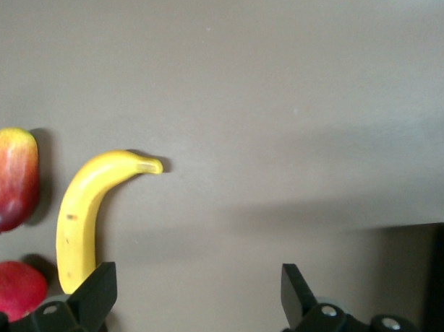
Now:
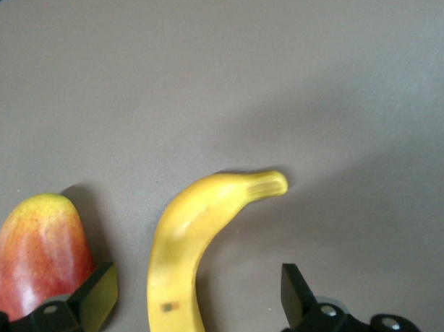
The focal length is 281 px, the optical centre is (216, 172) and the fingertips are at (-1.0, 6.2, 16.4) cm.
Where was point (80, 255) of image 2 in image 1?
[30, 173]
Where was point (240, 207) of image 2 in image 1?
[130, 174]
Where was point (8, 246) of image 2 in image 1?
out of view
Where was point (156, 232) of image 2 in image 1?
[77, 173]
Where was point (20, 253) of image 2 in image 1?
out of view
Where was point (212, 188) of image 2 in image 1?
[116, 158]
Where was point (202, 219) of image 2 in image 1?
[105, 174]
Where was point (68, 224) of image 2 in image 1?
[27, 151]
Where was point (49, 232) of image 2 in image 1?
[13, 152]
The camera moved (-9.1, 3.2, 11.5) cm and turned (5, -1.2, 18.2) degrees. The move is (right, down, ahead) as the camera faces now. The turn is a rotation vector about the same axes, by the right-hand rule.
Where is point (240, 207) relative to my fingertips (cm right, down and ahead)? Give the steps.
Same point in image 1: (130, 174)
Lens distortion: small
With the camera's turn undone = (130, 174) rotated by (-5, 1.2, -18.2) degrees = (144, 224)
Disparity in x = 144 - 240 = -96 px
Pixels from centre = 144 - 216 = -72 px
Depth = (focal length * move right - pixels from centre * move ahead) / disparity = (281 * (-9.1) - (-72) * 11.5) / (-96) = (-2557.1 - (-828)) / (-96) = -1729.1 / (-96) = 18.0 cm
Right of the camera = (x - centre x) * depth / focal length = (240 - 216) * 18.0 / 281 = 1.5 cm
Down from the camera = (y - centre y) * depth / focal length = (207 - 172) * 18.0 / 281 = 2.2 cm
Offset = (right, down, depth) - fingertips = (1.5, 2.2, 18.0) - (-1.0, 6.2, 16.4) = (2.5, -4.0, 1.6) cm
Would closing now pinch that exact spot? no
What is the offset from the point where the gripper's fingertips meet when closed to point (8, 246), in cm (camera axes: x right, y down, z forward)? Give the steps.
Same point in image 1: out of view, so can't triangulate
Depth by eye: about 18.2 cm
Right of the camera = (x - centre x) * depth / focal length = (8 - 216) * 18.2 / 281 = -13.5 cm
Down from the camera = (y - centre y) * depth / focal length = (246 - 172) * 18.2 / 281 = 4.8 cm
Offset = (right, down, depth) - fingertips = (-13.5, 4.8, 18.2) - (-1.0, 6.2, 16.4) = (-12.5, -1.4, 1.8) cm
Would closing now pinch that exact spot? no
